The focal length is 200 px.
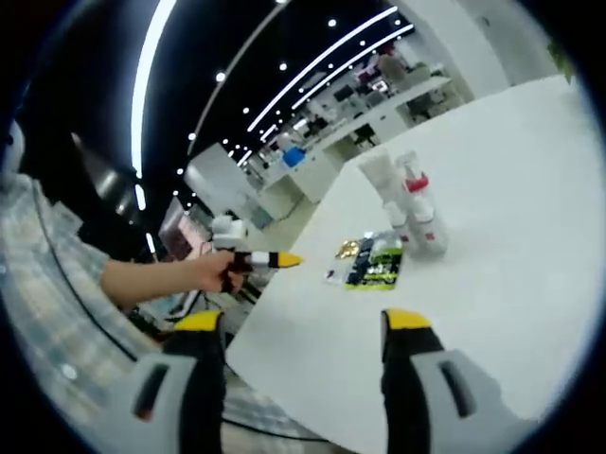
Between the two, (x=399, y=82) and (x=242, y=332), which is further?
(x=399, y=82)

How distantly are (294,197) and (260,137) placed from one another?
2459 millimetres

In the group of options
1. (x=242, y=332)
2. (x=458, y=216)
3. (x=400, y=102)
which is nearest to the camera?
(x=458, y=216)

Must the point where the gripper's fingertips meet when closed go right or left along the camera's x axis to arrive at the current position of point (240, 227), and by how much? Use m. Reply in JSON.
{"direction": "left", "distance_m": 0.141}

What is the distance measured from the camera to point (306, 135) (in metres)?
5.463

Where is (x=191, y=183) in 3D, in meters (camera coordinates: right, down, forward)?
(-2.793, -1.060, 4.312)

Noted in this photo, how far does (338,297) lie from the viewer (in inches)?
15.05

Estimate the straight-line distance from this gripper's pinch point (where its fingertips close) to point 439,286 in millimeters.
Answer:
227

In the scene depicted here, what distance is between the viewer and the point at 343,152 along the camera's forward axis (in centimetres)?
286.2

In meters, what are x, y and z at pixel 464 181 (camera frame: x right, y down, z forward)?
(0.370, -0.102, 0.337)

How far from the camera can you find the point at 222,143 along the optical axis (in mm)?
4646

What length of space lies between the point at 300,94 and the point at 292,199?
139.91 inches

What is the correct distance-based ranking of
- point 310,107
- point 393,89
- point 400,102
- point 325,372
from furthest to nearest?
point 310,107, point 393,89, point 400,102, point 325,372

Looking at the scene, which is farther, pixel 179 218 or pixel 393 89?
pixel 393 89

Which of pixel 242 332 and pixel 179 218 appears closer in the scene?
pixel 242 332

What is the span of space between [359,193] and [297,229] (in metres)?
2.277

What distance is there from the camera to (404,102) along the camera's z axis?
1646 mm

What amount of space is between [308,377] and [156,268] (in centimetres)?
34.6

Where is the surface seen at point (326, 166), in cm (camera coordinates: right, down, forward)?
(31.4, -81.8, 267.9)

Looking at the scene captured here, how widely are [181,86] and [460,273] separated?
3.434 metres

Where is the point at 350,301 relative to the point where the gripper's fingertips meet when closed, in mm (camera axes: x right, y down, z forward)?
(79, 90, 224)

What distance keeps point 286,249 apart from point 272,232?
113.6 centimetres

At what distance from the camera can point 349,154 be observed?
2978 millimetres

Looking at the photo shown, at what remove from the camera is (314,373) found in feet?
0.870

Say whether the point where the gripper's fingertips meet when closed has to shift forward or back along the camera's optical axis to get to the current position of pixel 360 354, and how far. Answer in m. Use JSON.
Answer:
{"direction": "forward", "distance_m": 0.119}

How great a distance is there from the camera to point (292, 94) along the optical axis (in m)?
4.937

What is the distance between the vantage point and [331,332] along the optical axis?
0.320 m
